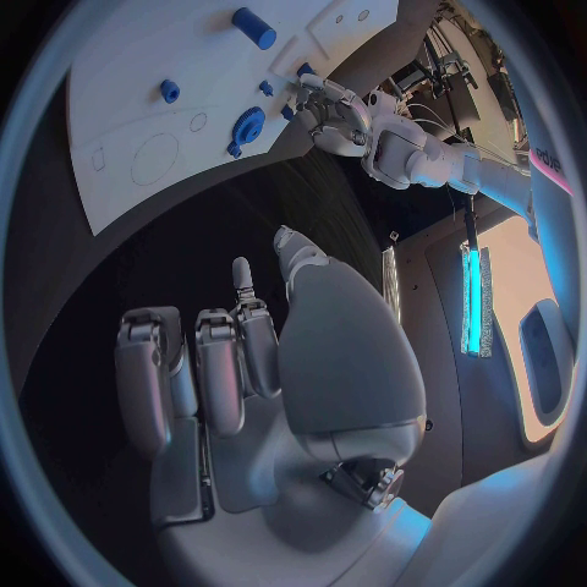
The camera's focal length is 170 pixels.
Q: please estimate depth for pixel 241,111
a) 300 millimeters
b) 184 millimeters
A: b
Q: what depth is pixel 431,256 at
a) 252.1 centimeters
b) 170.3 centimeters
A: b
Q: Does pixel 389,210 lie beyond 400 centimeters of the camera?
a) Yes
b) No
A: b
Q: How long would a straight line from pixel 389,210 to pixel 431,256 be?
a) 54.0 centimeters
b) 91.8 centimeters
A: b
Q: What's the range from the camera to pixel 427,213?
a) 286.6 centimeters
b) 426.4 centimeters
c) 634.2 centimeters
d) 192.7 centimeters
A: d
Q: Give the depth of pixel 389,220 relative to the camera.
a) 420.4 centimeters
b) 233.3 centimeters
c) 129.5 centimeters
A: b
